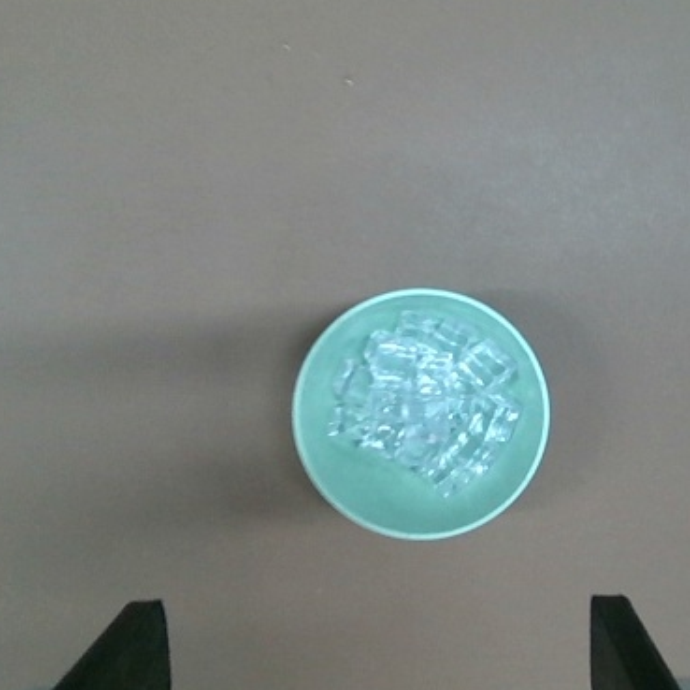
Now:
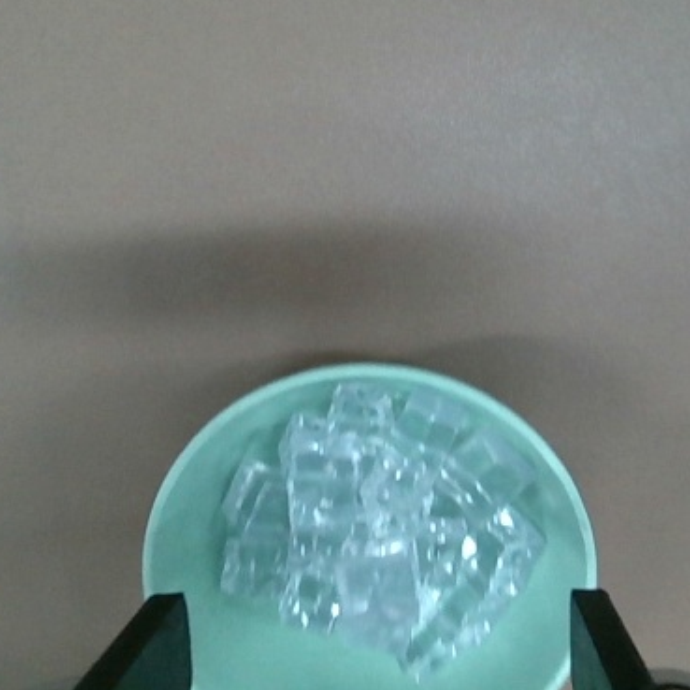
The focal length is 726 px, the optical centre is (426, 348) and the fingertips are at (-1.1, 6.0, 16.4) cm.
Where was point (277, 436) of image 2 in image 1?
[366, 342]
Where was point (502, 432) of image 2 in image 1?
[497, 342]
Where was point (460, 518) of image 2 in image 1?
[472, 394]
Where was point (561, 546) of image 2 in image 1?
[531, 411]
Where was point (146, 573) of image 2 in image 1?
[294, 419]
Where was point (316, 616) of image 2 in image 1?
[385, 450]
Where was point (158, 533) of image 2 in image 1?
[299, 399]
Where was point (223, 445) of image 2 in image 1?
[334, 346]
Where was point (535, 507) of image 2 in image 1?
[516, 387]
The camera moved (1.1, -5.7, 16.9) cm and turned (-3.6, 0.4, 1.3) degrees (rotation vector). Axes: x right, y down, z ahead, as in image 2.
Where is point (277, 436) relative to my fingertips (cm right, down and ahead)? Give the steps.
Same point in image 1: (366, 342)
Lens distortion: small
With the camera's turn undone = (366, 342) rotated by (3.6, -0.4, -1.3) degrees = (360, 298)
Shift in y = 298 - 436 = -138 px
Pixels from centre = 298 - 348 = -50 px
Depth = (focal length * move down - pixels from centre * move ahead) / shift = (726 * (-5.7) - (-50) * 16.9) / (-138) = (-4138.2 - (-845)) / (-138) = -3293.2 / (-138) = 23.9 cm
Right of the camera = (x - centre x) * depth / focal length = (277 - 426) * 23.9 / 726 = -4.9 cm
Down from the camera = (y - centre y) * depth / focal length = (436 - 348) * 23.9 / 726 = 2.9 cm
From the fingertips = (right, down, depth) - fingertips = (-4.9, 2.9, 23.9) - (-1.1, 6.0, 16.4) = (-3.8, -3.1, 7.5) cm
Between the fingers? no
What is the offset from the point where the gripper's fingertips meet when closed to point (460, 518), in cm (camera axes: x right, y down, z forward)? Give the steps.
Same point in image 1: (472, 394)
Lens distortion: small
With the camera's turn undone = (472, 394) rotated by (3.6, -0.4, -1.3) degrees = (467, 347)
Shift in y = 347 - 518 = -171 px
Pixels from centre = 347 - 348 = -1 px
Depth = (focal length * move down - pixels from centre * move ahead) / shift = (726 * (-5.7) - (-1) * 16.9) / (-171) = (-4138.2 - (-16.9)) / (-171) = -4121.3 / (-171) = 24.1 cm
Right of the camera = (x - centre x) * depth / focal length = (460 - 426) * 24.1 / 726 = 1.1 cm
Down from the camera = (y - centre y) * depth / focal length = (518 - 348) * 24.1 / 726 = 5.6 cm
From the fingertips = (right, down, depth) - fingertips = (1.1, 5.6, 24.1) - (-1.1, 6.0, 16.4) = (2.2, -0.4, 7.7) cm
Between the fingers? no
